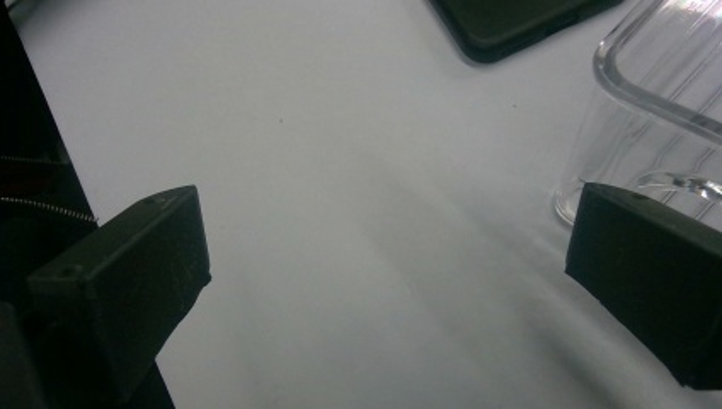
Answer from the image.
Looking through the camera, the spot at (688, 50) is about 14.2 cm away.
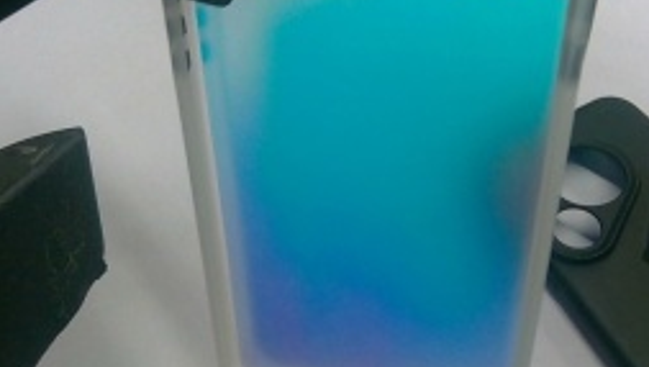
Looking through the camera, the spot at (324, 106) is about 10.3 cm away.
